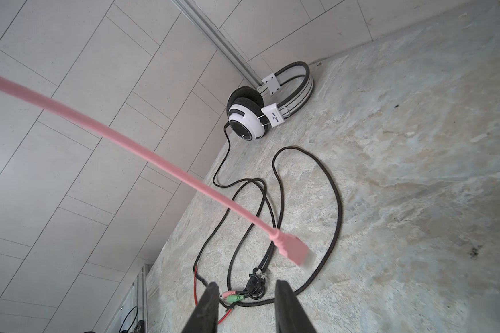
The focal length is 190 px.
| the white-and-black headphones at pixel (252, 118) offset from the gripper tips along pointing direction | 37.8 centimetres |
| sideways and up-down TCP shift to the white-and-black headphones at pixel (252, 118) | right 1.6 centimetres; up 1.3 centimetres |
